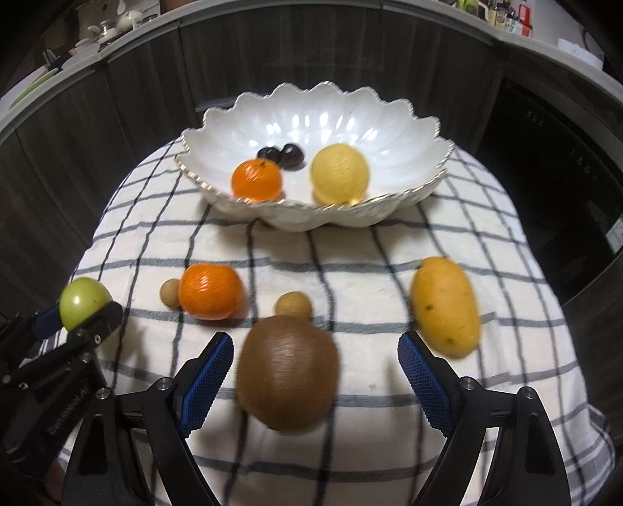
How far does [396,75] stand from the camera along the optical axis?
508 mm

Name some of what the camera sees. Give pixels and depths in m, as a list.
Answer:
- lemon (339, 171): 0.183 m

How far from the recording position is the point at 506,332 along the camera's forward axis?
15.6cm

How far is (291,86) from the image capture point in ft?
0.927

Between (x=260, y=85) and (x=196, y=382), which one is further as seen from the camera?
(x=260, y=85)

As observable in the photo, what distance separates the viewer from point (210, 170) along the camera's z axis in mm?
221

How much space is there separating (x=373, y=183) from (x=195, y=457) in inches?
11.51

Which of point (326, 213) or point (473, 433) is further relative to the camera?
point (326, 213)

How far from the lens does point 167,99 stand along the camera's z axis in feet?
1.858

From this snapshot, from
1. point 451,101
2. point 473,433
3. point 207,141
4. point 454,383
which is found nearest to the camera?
point 473,433

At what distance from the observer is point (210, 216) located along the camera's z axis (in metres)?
0.225

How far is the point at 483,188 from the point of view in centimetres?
26.6

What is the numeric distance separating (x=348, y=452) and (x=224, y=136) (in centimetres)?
34.0

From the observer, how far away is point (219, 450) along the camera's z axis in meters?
0.112

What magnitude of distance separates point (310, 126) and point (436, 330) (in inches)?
12.14

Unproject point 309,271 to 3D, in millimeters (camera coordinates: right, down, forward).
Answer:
(-5, 3, 191)

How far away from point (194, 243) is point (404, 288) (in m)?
0.189

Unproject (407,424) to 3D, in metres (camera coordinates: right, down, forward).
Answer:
(0.060, 0.102, 0.125)
